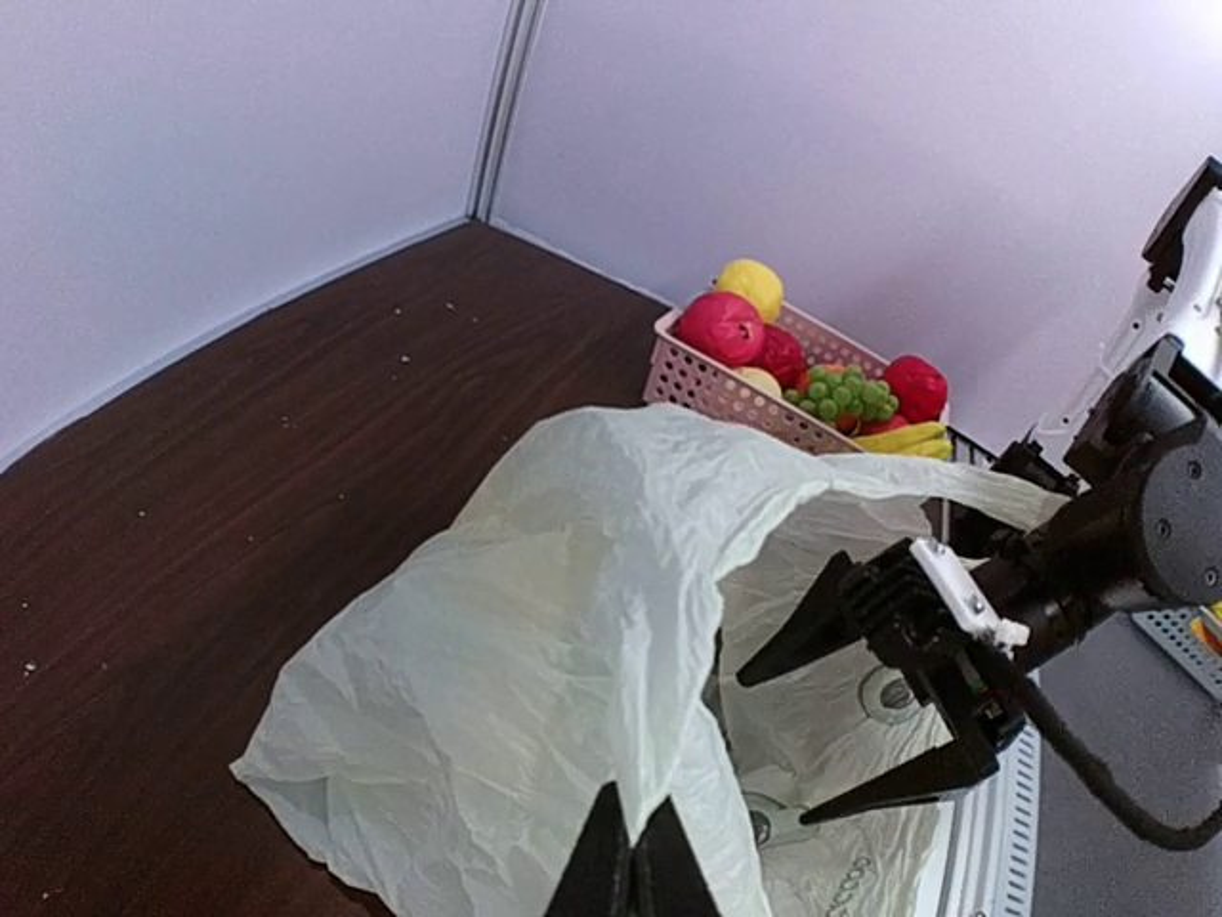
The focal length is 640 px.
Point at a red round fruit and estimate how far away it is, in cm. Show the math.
Location: (722, 325)
Endpoints: (691, 306), (761, 348)
Size in the image = sqrt((761 - 691)^2 + (348 - 306)^2) = 82 px
Real size: about 7.5 cm
Distance = focal length * real size / size in the image = 640 * 7.5 / 82 = 58.5 cm
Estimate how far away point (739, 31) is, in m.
0.618
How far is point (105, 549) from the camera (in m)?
0.338
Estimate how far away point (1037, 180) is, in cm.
57.6
